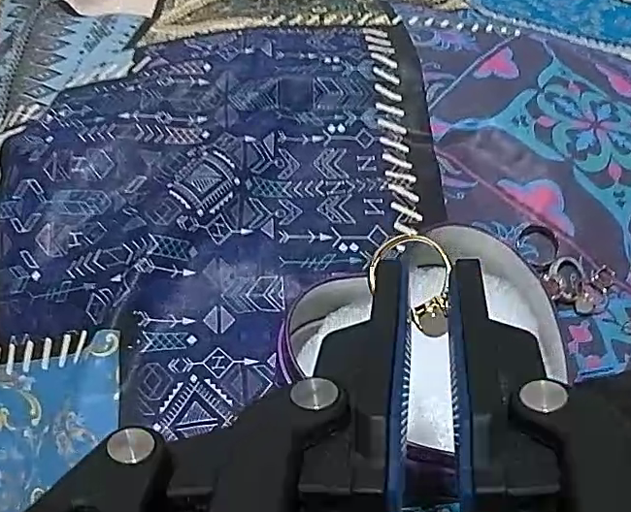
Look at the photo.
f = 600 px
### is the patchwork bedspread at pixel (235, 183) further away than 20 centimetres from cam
Yep

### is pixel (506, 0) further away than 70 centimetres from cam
Nope

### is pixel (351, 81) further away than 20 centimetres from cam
Yep

